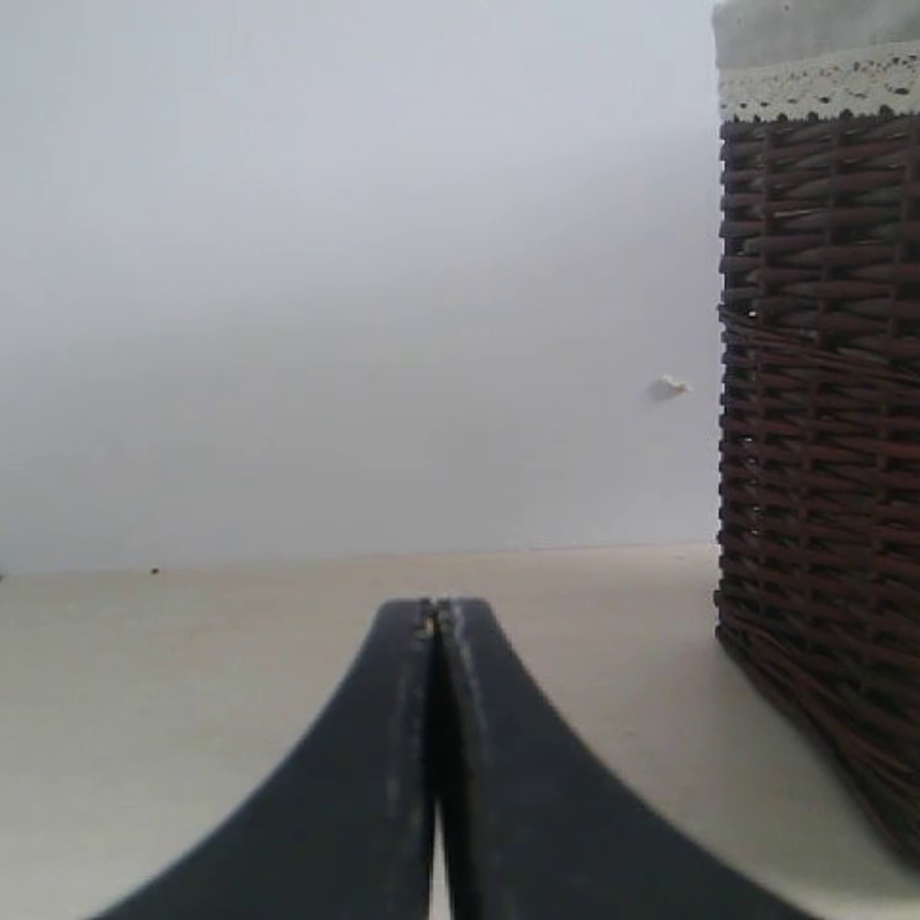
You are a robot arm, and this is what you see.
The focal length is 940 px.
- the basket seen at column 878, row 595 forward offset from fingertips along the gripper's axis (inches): 9.5
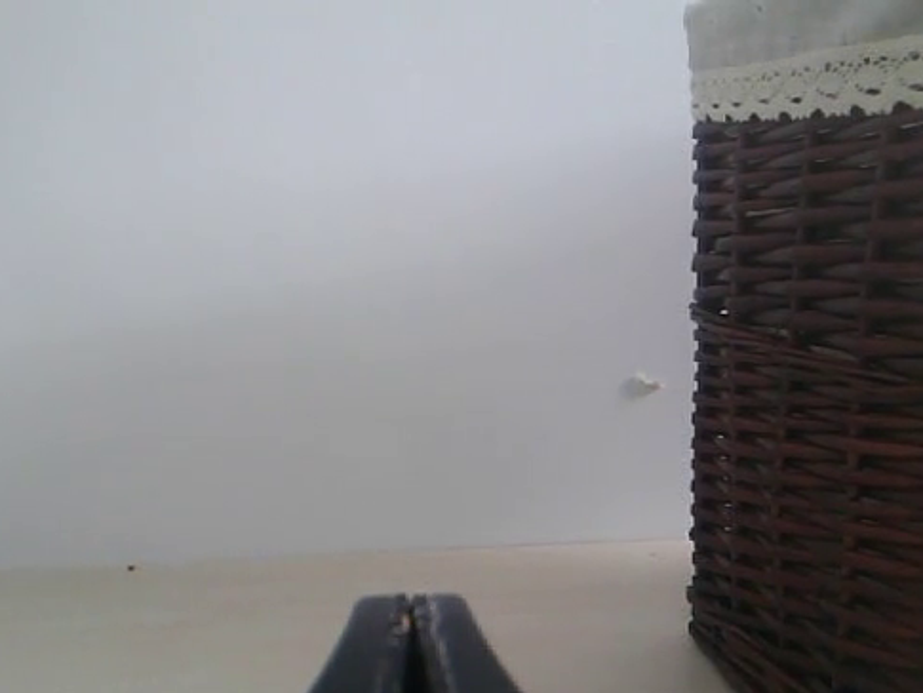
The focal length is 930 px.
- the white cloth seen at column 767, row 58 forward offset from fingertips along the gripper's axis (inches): 12.9
